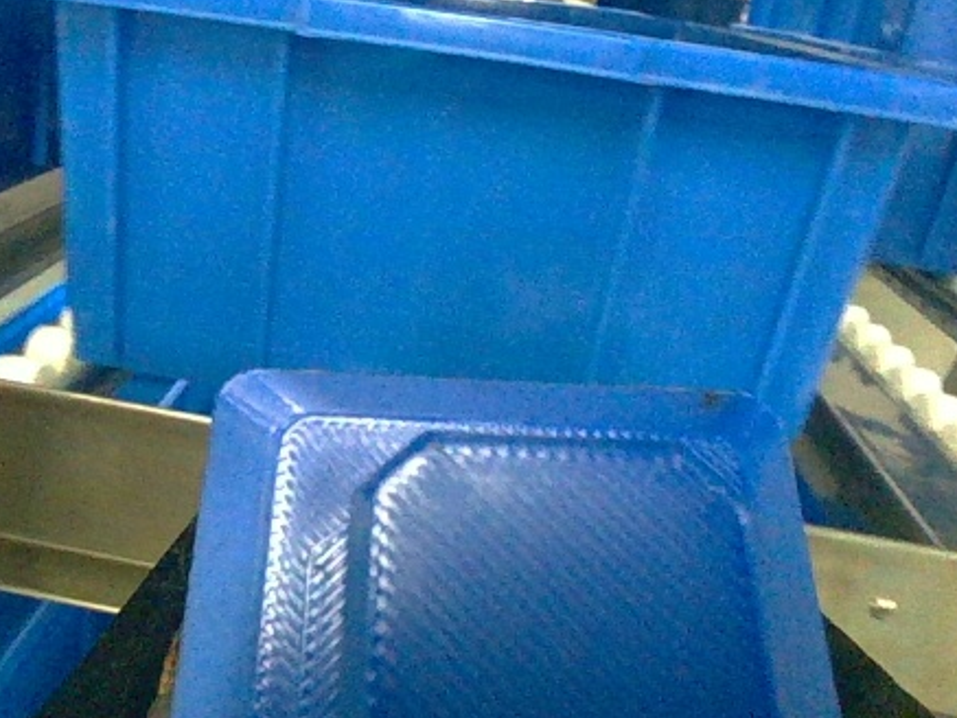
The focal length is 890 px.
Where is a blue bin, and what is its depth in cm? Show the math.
Pixel: (454, 578)
Edges: (187, 603), (815, 603)
Apparent size = 815 - 187 = 628 px
True size ~ 4.6 cm
Distance = focal length * true size / apparent size = 890 * 4.6 / 628 = 6.5 cm
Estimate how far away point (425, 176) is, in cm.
32.9
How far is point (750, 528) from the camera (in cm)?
6.5
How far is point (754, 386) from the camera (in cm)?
34.5
